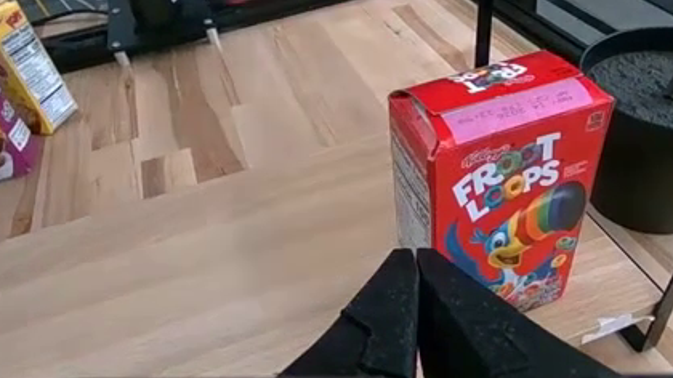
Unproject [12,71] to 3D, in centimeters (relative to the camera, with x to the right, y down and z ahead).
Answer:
(-28.5, -10.4, 47.3)

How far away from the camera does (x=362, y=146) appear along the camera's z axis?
1.244ft

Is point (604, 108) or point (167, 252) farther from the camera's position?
point (167, 252)

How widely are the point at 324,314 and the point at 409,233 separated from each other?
0.080 meters

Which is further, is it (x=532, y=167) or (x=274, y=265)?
(x=274, y=265)

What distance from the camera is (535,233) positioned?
0.702 feet

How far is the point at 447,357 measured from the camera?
76mm

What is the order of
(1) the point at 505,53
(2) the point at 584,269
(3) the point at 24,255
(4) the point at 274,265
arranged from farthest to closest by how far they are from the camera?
1. (1) the point at 505,53
2. (3) the point at 24,255
3. (4) the point at 274,265
4. (2) the point at 584,269

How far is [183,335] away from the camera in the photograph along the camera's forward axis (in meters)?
0.279

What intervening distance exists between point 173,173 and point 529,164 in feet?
1.113

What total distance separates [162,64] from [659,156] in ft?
1.705

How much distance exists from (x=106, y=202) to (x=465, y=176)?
0.347 meters

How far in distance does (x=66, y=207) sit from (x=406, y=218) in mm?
332

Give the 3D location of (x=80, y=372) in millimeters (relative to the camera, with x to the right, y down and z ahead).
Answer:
(-129, 93, 272)

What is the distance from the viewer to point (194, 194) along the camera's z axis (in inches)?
14.14

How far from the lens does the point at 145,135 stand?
505 mm

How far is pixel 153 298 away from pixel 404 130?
0.188 metres

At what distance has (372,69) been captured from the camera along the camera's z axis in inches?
21.33

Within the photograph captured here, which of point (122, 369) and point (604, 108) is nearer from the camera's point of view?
point (604, 108)

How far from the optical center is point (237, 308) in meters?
0.287

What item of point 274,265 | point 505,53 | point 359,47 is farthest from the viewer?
point 359,47

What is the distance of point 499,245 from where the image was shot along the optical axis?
0.693 feet

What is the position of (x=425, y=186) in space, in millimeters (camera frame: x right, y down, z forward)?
(32, -1, 183)
